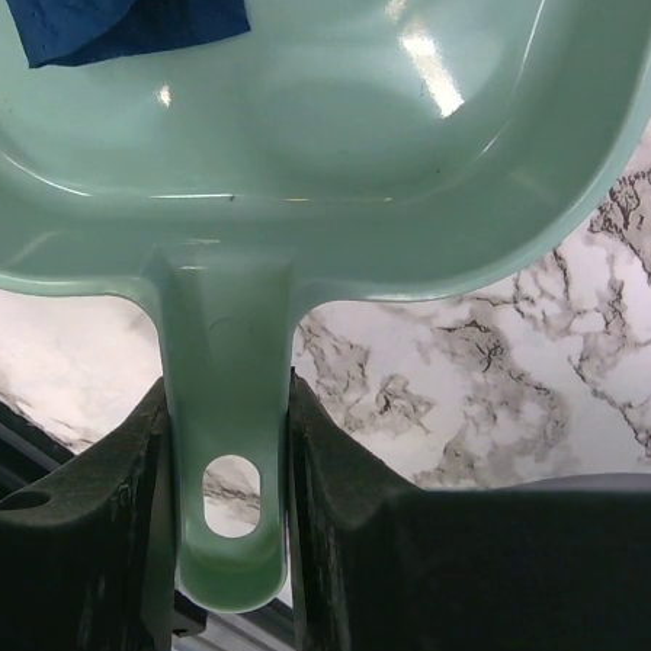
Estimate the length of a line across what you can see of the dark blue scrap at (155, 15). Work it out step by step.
Physical size ≈ 4.4 cm
Edge pixels: (13, 15), (246, 15)
Size in pixels = 246 - 13 = 233 px
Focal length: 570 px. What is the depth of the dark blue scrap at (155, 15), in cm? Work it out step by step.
Depth = focal length · physical size / size in pixels = 570 · 4.4 / 233 = 10.8 cm
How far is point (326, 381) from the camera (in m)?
0.193
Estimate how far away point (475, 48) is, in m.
0.116
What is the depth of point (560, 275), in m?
0.161
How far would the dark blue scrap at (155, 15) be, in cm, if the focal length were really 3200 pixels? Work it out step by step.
Depth = focal length · physical size / size in pixels = 3200 · 4.4 / 233 = 60.4 cm
